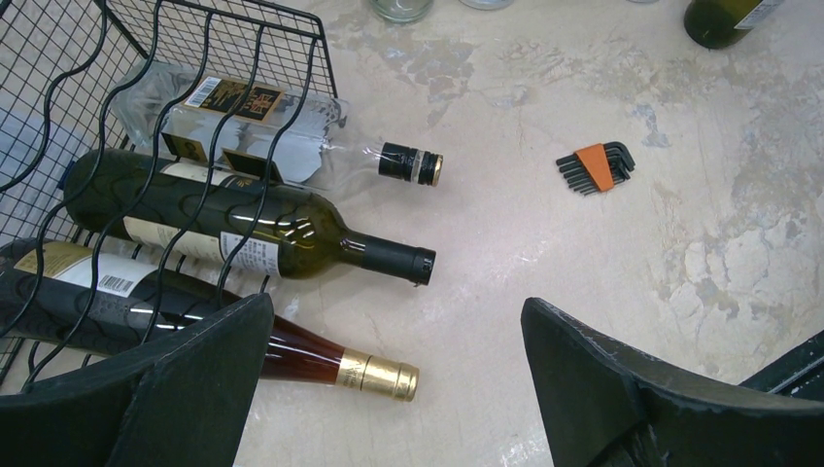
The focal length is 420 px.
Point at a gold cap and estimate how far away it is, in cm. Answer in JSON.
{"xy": [370, 374], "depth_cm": 32.3}
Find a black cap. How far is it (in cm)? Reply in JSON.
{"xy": [398, 260], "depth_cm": 33.3}
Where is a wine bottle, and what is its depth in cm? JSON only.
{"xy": [301, 240], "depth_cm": 32.1}
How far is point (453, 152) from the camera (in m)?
0.436
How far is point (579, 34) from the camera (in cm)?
49.0
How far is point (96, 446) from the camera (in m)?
0.067
